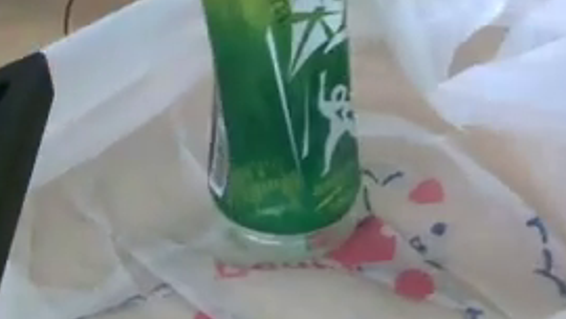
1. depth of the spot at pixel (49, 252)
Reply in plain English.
The z-distance from the camera to the spot at pixel (49, 252) is 0.296 meters.
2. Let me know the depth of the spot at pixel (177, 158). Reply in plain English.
The image puts the spot at pixel (177, 158) at a depth of 0.341 meters.
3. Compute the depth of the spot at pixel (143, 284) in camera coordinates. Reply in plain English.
The spot at pixel (143, 284) has a depth from the camera of 0.288 meters.
